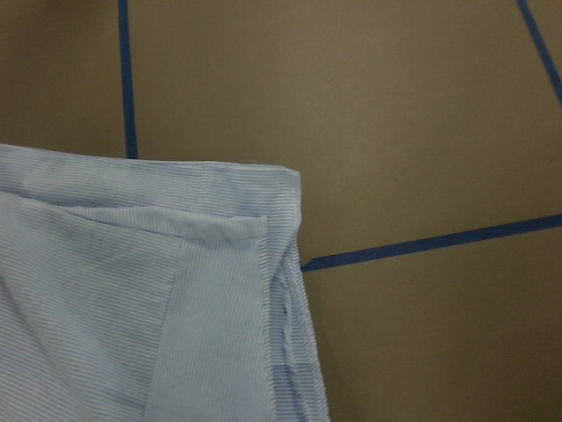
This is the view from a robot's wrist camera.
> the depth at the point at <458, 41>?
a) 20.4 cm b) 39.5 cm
b) 39.5 cm
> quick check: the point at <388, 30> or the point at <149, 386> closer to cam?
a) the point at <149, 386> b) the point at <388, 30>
a) the point at <149, 386>
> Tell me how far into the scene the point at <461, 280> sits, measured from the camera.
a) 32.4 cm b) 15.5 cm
a) 32.4 cm
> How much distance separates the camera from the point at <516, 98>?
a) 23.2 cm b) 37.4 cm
b) 37.4 cm
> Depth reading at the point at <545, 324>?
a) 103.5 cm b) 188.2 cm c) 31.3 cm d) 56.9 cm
c) 31.3 cm
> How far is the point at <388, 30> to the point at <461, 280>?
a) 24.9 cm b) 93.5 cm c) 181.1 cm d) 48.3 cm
a) 24.9 cm
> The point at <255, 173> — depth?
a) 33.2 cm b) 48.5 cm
a) 33.2 cm
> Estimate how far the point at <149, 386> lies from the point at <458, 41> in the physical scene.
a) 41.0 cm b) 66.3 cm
a) 41.0 cm
